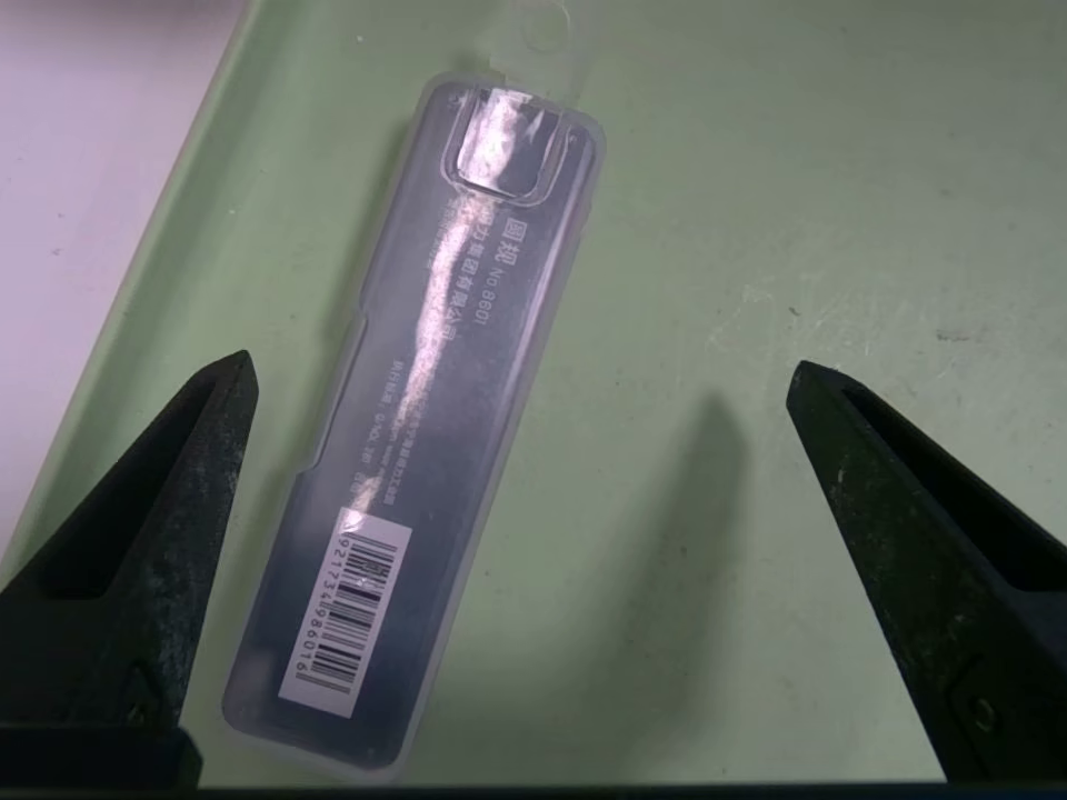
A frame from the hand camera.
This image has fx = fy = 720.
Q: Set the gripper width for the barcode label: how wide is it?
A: 13 mm.
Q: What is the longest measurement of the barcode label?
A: 34 mm.
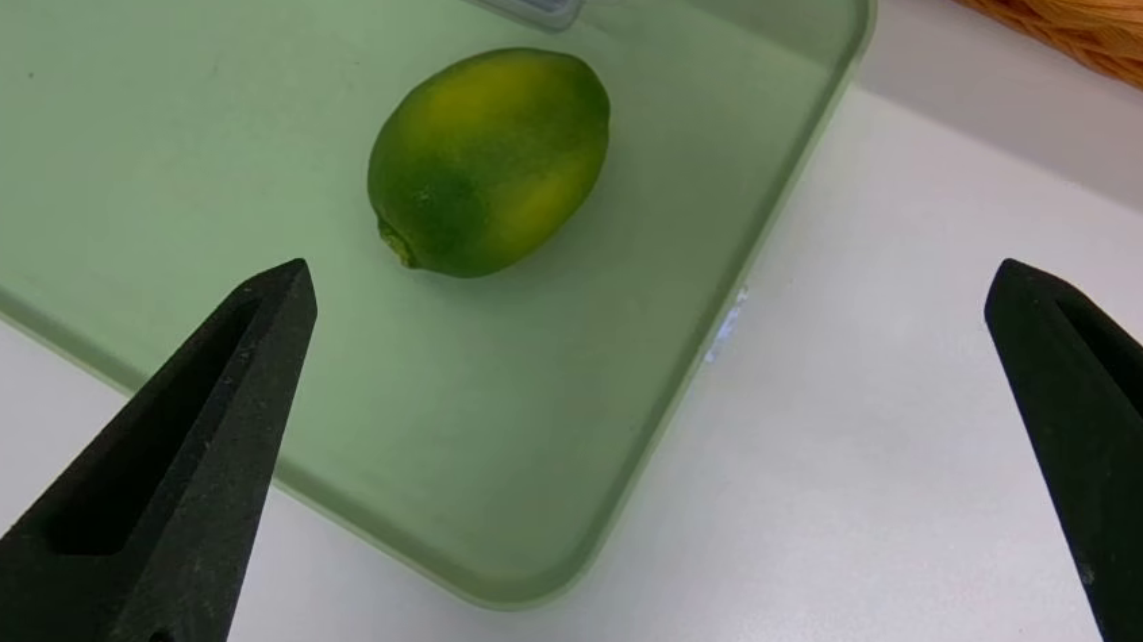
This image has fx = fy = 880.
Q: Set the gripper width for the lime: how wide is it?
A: 86 mm.
